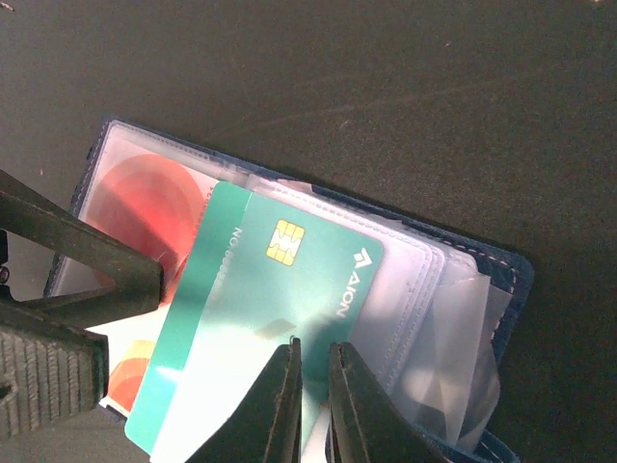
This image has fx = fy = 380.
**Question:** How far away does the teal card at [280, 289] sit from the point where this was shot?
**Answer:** 105 mm

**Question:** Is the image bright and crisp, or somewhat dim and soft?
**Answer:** Somewhat dim and soft

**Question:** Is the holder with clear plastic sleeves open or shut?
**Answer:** The holder is lying open.

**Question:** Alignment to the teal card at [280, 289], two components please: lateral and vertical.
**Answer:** left 10 mm and up 12 mm

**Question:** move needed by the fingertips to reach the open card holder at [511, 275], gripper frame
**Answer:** right 46 mm, up 24 mm and forward 5 mm

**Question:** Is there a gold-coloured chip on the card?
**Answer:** Yes, there is.

